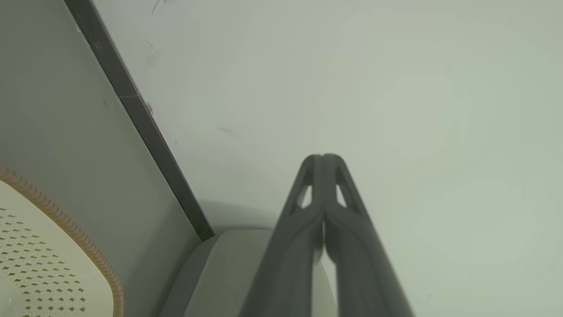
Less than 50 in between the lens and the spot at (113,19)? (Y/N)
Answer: Y
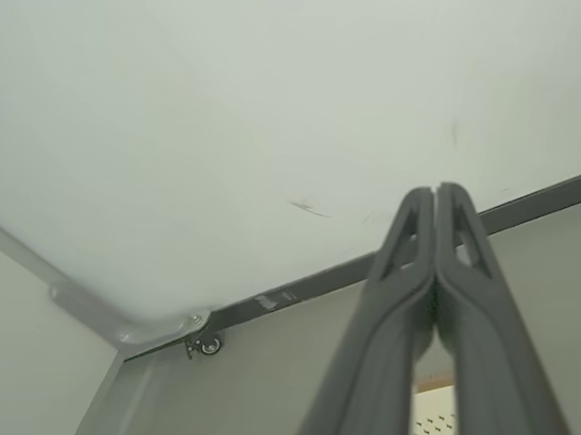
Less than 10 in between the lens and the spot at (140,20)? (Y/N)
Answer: N
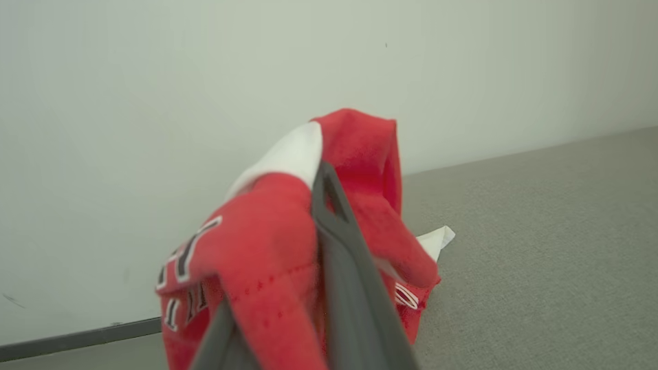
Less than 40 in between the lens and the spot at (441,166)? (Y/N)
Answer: Y
